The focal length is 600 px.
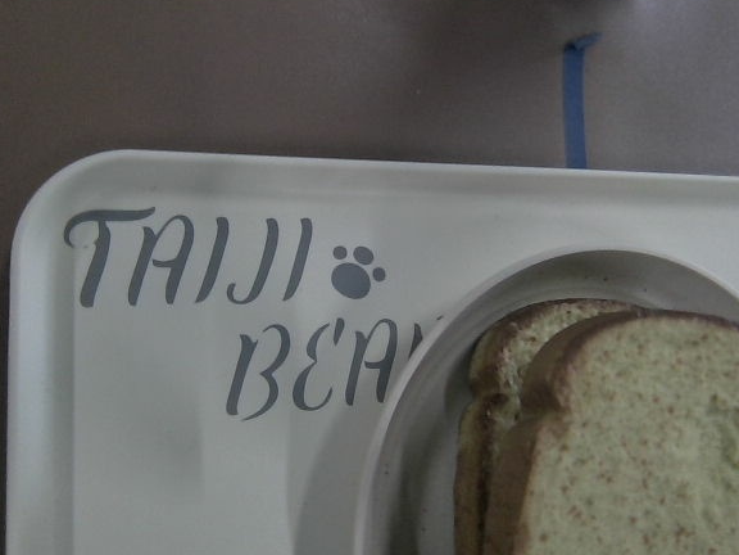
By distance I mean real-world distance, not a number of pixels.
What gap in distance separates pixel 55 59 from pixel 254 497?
0.160 meters

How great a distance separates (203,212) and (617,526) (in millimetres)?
158

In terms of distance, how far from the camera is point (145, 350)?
0.629ft

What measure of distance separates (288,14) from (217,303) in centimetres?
11.3

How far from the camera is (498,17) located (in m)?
0.253

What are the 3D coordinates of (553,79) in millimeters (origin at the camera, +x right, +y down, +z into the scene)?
(79, -85, 257)

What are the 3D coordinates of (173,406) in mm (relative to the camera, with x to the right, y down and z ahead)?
(-63, 42, 192)

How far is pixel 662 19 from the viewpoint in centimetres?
28.1

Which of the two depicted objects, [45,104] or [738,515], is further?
[45,104]

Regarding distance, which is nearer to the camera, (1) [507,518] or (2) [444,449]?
(1) [507,518]

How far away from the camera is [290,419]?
0.203m

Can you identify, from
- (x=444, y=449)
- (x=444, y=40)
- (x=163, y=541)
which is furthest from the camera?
(x=444, y=40)

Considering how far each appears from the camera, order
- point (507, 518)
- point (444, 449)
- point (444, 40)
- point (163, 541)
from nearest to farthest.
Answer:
1. point (507, 518)
2. point (163, 541)
3. point (444, 449)
4. point (444, 40)

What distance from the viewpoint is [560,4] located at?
0.868ft

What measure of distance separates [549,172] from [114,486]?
0.632ft

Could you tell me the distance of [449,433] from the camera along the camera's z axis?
0.686 ft

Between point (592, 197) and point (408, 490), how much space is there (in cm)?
14.0

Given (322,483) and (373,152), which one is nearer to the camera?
(322,483)

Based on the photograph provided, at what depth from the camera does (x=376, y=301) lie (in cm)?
21.8

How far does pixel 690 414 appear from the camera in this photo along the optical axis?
17.5cm

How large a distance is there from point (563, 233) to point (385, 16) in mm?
113

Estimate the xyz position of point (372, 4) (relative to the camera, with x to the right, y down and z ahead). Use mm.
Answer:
(1, -108, 236)

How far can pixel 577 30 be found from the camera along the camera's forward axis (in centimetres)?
26.5
